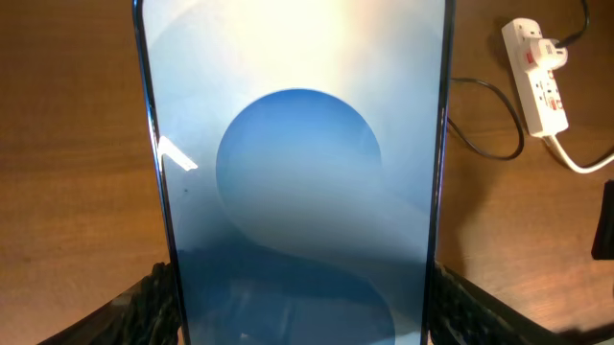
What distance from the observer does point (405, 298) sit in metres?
0.10

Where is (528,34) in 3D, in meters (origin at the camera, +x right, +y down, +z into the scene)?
(0.373, -0.234, 0.520)

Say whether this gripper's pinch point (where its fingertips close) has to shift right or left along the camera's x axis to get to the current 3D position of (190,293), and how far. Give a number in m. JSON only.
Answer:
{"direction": "left", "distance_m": 0.035}

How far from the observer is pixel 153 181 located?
1.201 feet

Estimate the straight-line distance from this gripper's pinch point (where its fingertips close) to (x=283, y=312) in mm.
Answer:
12

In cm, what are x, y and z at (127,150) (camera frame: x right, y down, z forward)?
(-21.2, -2.6, 36.5)

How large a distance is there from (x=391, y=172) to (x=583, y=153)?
64.1 cm

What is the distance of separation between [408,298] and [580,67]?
0.72m

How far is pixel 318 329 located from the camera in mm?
97

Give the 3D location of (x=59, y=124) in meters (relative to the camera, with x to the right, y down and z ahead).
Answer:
(-0.284, -0.056, 0.354)

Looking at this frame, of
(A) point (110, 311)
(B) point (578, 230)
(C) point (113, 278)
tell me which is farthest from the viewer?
(B) point (578, 230)

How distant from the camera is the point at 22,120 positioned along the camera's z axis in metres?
0.35

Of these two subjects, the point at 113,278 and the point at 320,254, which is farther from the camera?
the point at 113,278

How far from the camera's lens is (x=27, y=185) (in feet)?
1.10

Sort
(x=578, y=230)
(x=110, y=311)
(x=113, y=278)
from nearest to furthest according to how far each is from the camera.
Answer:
(x=110, y=311) < (x=113, y=278) < (x=578, y=230)

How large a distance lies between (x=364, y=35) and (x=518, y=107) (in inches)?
22.09

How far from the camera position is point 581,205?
51.2cm

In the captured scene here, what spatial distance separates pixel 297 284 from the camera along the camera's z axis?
95mm

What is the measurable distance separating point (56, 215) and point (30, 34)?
0.22 m

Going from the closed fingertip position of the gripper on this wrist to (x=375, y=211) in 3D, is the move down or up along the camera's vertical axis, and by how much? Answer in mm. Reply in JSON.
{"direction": "up", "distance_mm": 22}

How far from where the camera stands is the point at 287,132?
8.7 cm

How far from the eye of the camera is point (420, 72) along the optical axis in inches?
3.31

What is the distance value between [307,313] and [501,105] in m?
0.55

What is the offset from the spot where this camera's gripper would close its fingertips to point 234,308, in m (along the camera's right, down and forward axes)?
(-0.022, 0.008, 0.001)

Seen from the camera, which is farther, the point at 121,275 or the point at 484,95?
the point at 484,95

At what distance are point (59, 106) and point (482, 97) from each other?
595 mm
